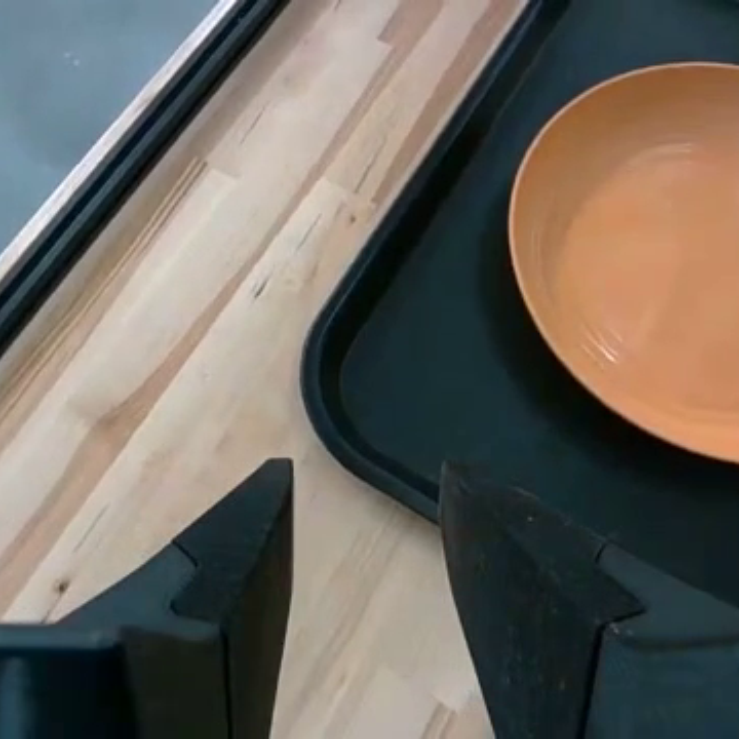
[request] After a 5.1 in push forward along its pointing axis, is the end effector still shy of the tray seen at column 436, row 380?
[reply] yes
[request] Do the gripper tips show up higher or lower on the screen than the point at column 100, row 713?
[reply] higher
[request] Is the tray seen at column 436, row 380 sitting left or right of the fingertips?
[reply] right
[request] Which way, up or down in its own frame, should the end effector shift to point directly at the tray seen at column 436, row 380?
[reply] down
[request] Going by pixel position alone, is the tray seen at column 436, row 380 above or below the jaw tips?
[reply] above
